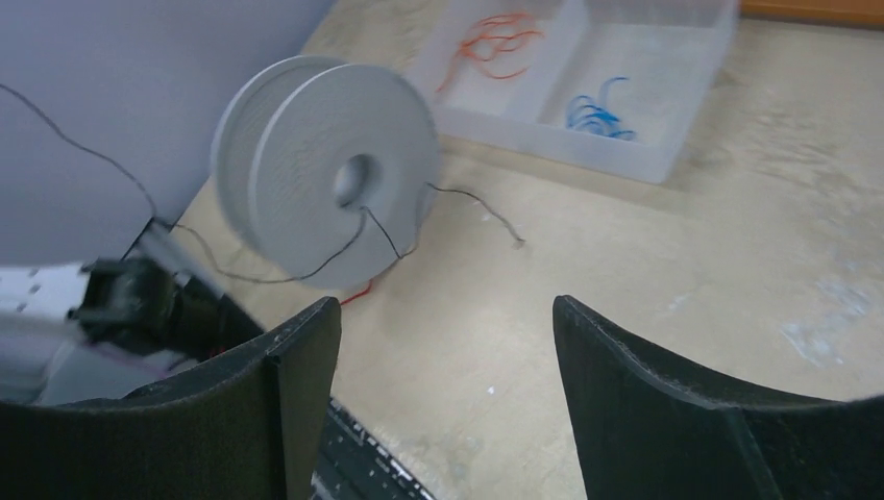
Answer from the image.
| sideways offset of the grey-white perforated spool at <351, 124> from fingertips (m; use signs: + is right) | -0.077 |
| the grey-white perforated spool at <351, 124> forward separation from fingertips along the gripper's axis (m) | 0.227 |
